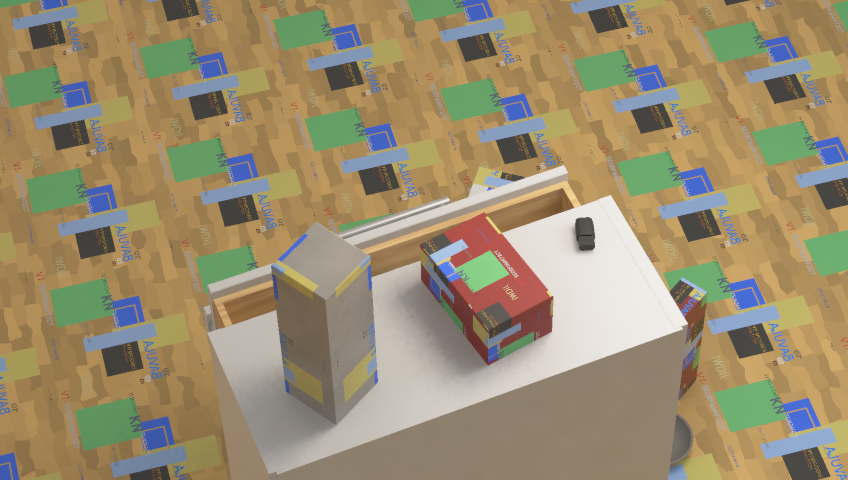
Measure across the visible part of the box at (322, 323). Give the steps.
Actual span ≈ 9.4 cm
Edge pixels: (278, 326), (373, 320)
Span in the image = √((373 − 278)² + (326 − 320)²) = 95 px
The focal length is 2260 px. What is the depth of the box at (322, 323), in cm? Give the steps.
Distance from the camera = focal length × actual span ÷ span in the image = 2260 × 9.4 ÷ 95 = 223.6 cm
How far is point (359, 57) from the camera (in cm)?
322.0
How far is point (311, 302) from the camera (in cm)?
213.3
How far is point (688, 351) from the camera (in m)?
2.779
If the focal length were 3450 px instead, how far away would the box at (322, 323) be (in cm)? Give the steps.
Distance from the camera = focal length × actual span ÷ span in the image = 3450 × 9.4 ÷ 95 = 341.4 cm
